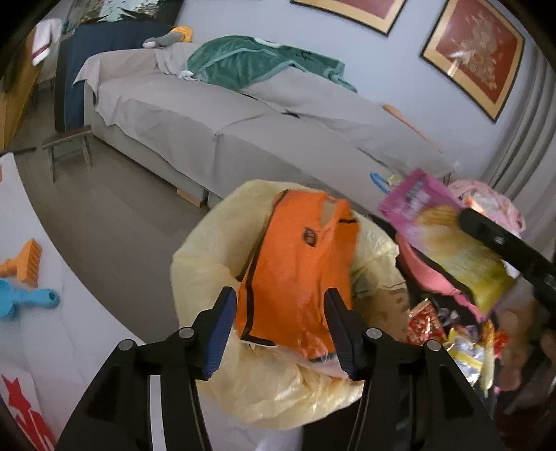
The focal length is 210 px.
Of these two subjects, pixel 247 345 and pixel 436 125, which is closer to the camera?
pixel 247 345

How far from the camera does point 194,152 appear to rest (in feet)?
2.350

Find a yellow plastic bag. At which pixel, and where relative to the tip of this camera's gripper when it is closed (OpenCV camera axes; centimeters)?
[208, 257], offset (-5.3, -1.8, 2.6)

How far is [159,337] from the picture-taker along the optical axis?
20.94 inches

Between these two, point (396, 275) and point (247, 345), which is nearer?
point (247, 345)

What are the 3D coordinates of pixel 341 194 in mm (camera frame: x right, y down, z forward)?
(184, -119, 607)

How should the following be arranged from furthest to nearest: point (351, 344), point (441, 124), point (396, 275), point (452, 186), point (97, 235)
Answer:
point (441, 124)
point (452, 186)
point (97, 235)
point (396, 275)
point (351, 344)

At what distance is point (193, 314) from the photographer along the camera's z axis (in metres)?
0.132

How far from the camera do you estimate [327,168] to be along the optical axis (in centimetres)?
68.1

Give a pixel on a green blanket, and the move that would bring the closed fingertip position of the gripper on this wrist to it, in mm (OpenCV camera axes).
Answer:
(258, 58), offset (-122, -1067, 800)

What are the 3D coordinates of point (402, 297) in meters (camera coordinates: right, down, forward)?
(0.132, 0.067, 0.195)

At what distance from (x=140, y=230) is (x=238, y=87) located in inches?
37.68

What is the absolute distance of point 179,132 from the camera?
688 mm

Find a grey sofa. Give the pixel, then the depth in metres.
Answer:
[243, 132], 0.667 metres

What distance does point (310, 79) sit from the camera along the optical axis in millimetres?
946

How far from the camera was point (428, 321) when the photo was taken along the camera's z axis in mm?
214

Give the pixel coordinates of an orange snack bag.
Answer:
(299,271)

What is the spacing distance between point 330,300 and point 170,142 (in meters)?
0.879

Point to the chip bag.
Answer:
[441, 236]

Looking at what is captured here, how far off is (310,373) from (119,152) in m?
1.418

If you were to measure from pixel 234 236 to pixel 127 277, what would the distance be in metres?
0.651

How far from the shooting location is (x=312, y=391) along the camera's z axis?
119 mm
